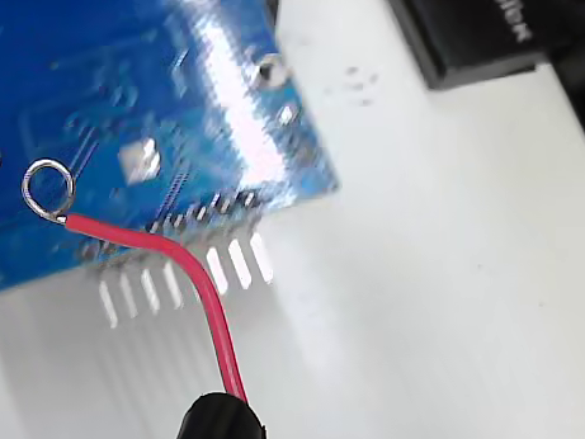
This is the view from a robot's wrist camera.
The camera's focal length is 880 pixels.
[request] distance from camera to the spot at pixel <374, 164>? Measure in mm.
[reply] about 273 mm
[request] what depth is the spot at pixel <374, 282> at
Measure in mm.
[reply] about 263 mm
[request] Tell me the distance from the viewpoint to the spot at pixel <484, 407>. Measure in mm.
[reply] about 256 mm
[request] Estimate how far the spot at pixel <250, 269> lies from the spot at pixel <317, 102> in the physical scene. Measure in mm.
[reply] about 58 mm
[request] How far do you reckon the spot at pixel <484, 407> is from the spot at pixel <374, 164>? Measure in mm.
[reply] about 83 mm
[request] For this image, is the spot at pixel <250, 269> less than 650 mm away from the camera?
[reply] yes
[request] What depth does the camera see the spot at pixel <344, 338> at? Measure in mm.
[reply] about 258 mm
